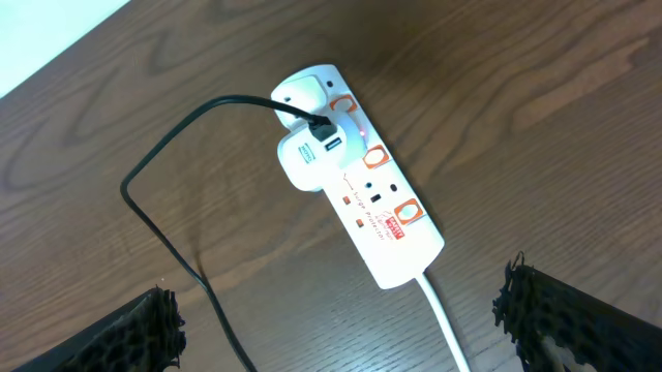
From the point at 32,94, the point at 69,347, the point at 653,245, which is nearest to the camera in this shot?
the point at 69,347

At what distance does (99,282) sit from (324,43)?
35.1 centimetres

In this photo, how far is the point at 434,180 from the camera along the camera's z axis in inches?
11.97

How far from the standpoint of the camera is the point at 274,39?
1.131 feet

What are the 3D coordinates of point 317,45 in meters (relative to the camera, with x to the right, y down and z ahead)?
(-0.011, -0.139, 0.336)

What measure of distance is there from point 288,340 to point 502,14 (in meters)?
0.36

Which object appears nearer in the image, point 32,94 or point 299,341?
point 299,341

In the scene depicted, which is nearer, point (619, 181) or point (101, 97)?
point (619, 181)

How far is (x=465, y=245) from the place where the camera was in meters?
0.29

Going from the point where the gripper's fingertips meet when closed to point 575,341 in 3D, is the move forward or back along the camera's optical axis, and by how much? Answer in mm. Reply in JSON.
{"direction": "back", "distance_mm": 31}

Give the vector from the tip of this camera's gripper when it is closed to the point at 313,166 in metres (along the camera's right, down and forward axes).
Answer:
(-0.011, -0.049, 0.173)

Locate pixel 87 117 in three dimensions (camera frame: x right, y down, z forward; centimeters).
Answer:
(-28.0, -7.8, 38.7)

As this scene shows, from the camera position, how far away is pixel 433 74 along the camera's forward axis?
314 millimetres

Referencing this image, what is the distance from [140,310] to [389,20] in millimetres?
328

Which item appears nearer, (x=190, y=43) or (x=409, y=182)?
(x=409, y=182)

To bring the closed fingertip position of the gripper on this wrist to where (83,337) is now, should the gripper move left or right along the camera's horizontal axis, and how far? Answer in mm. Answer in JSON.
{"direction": "left", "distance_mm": 51}

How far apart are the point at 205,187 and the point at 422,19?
27.3cm

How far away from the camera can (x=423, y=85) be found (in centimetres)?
31.5

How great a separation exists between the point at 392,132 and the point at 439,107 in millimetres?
48

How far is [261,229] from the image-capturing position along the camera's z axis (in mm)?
332

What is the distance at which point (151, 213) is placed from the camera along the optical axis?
35.8cm

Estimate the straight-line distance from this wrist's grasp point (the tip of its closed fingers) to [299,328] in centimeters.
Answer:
24.4

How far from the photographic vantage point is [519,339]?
0.261ft

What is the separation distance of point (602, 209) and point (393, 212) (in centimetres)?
17.2

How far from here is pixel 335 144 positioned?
266 millimetres

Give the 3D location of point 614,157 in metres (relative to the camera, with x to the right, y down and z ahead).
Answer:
(0.240, -0.022, 0.277)

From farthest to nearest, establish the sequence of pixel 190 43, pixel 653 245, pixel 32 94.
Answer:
pixel 32 94 → pixel 190 43 → pixel 653 245
